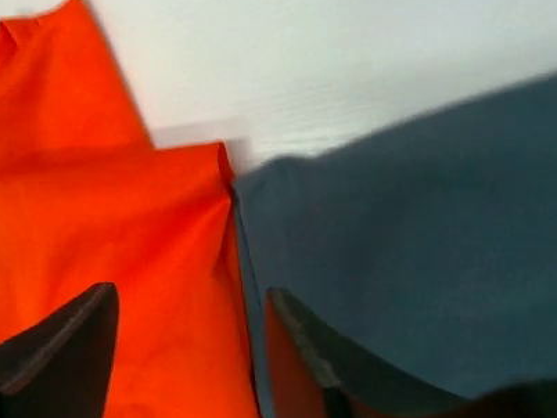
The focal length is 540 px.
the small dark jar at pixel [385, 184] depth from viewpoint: No small dark jar visible
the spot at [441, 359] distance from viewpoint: 9 inches
